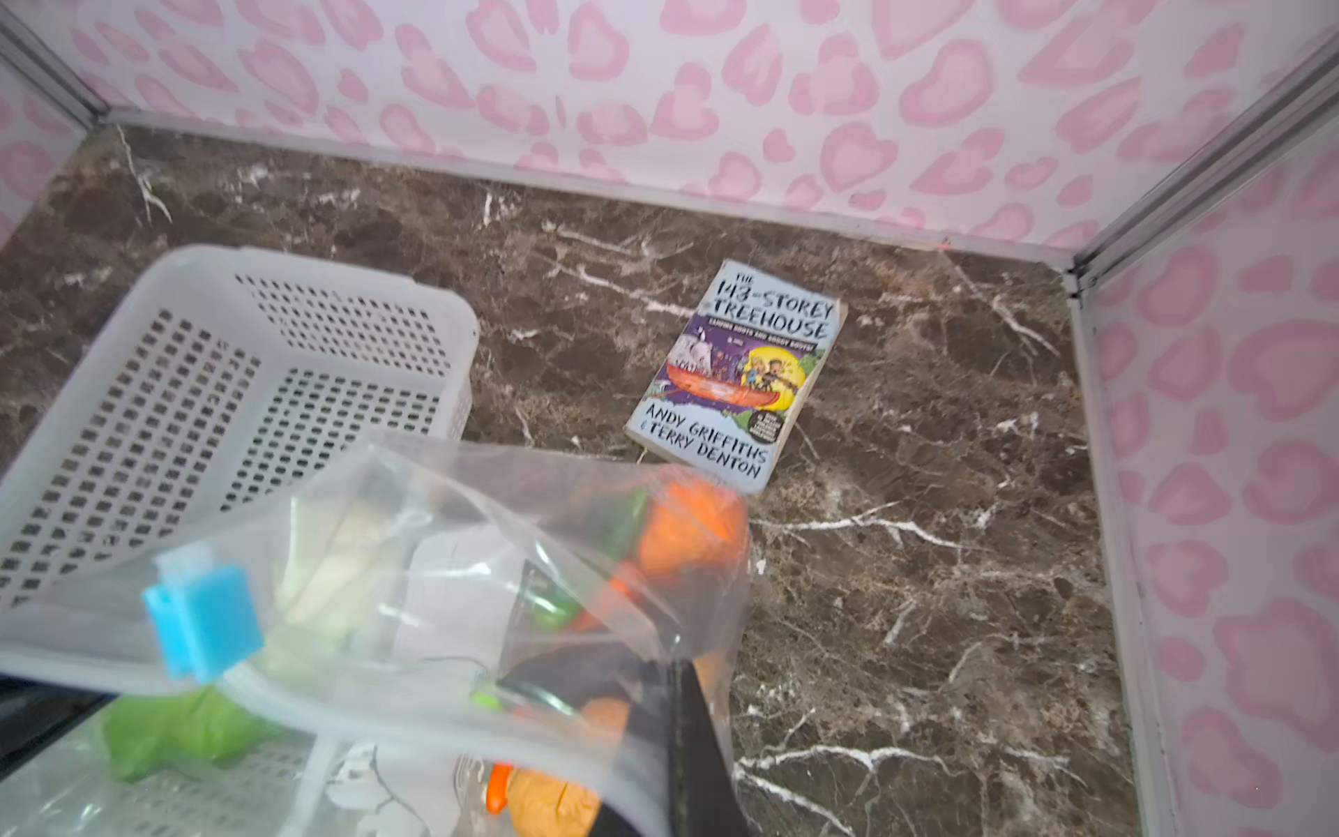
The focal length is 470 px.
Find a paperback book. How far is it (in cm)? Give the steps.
Location: (740, 377)
Endpoints: (691, 464), (781, 280)
Size in the image = √((781 - 691)² + (464 - 280)²) = 205 px
Physical size ≈ 19.3 cm
Distance = focal length × physical size / size in the image = 470 × 19.3 / 205 = 44.2 cm
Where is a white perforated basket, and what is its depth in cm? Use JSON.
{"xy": [239, 347], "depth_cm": 41.5}
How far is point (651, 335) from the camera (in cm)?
46.6
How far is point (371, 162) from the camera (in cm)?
53.5
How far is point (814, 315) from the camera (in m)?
0.439
